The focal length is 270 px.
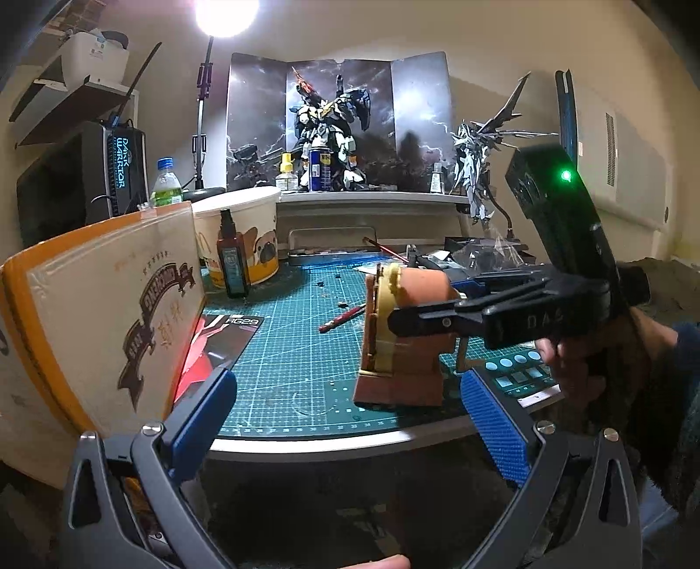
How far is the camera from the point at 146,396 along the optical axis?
13.8cm

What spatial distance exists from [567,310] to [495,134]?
1.680 ft

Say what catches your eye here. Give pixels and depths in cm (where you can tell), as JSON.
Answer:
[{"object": "model", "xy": [403, 342]}, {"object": "orange-edged box", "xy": [105, 314]}, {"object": "green cutting mat", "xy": [285, 363], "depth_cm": 24.9}]

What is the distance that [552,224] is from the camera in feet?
0.39

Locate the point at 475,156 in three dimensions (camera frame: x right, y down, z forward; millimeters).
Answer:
(263, -286, 467)

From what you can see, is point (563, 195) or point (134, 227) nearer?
point (563, 195)

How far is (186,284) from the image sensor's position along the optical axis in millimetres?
284

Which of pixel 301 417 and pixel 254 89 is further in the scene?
pixel 254 89

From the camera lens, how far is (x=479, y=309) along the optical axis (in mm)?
129

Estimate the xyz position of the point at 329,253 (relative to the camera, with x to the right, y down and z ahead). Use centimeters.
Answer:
(-4.3, -8.6, 56.9)

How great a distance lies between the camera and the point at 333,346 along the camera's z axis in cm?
27.6

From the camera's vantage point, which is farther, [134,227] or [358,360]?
[358,360]

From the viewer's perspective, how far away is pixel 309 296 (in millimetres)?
394

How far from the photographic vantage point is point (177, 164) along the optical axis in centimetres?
54.6

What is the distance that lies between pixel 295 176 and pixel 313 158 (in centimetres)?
5.5

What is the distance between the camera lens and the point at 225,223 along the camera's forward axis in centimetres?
34.0

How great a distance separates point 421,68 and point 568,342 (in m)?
0.71

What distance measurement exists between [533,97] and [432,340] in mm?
988
